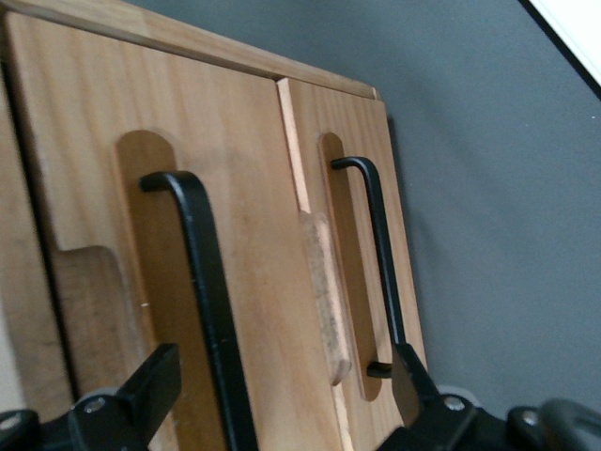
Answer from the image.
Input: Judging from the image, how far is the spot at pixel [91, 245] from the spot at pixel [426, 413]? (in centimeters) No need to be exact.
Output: 13 centimeters
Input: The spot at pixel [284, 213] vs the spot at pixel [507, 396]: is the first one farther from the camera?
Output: no
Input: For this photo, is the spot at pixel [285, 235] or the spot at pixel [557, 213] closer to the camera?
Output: the spot at pixel [285, 235]
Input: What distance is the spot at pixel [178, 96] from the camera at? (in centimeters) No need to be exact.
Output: 17 centimeters
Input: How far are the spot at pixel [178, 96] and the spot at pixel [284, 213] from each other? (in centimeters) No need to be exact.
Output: 9 centimeters
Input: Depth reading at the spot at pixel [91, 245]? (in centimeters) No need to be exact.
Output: 14 centimeters
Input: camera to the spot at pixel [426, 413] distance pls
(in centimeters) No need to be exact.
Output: 9 centimeters
